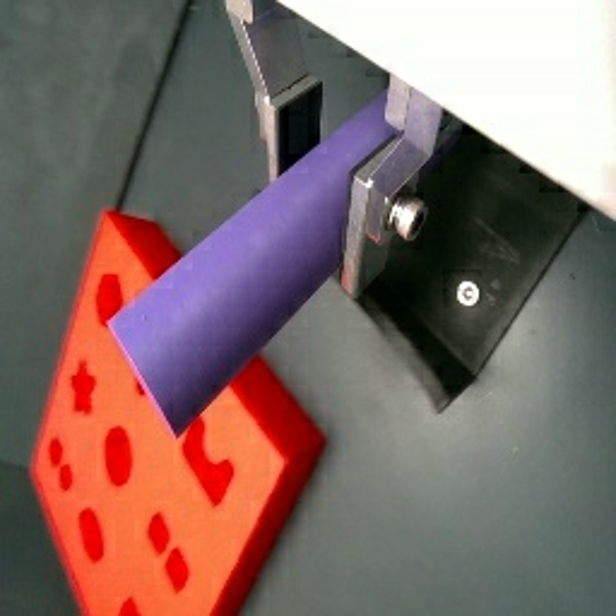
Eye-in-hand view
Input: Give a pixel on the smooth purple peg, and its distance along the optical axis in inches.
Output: (x=251, y=265), 5 inches
